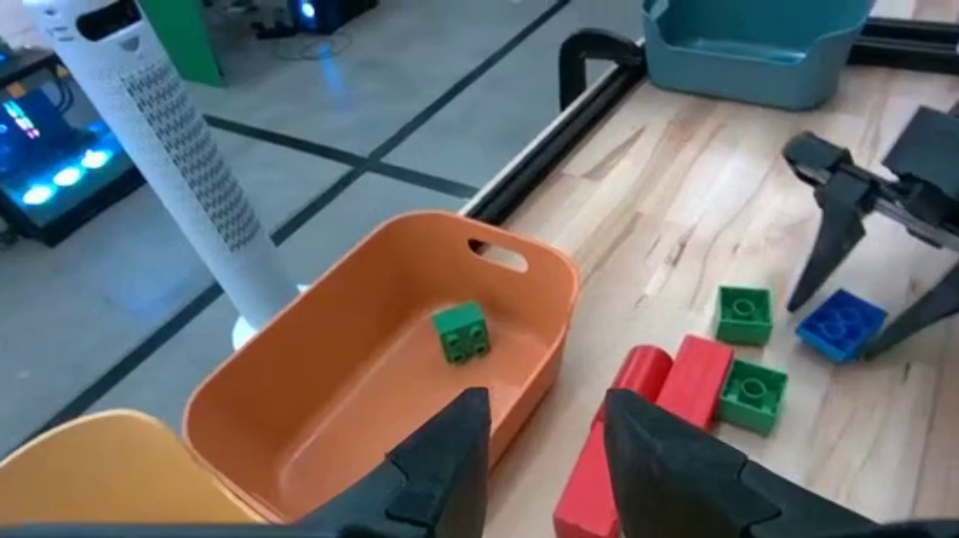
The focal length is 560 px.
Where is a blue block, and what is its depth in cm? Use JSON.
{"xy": [845, 321], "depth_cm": 34.5}
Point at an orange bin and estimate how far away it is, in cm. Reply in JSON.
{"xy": [343, 379], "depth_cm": 37.7}
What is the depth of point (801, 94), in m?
0.53
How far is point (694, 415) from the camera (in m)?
0.31
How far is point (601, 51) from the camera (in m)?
0.63
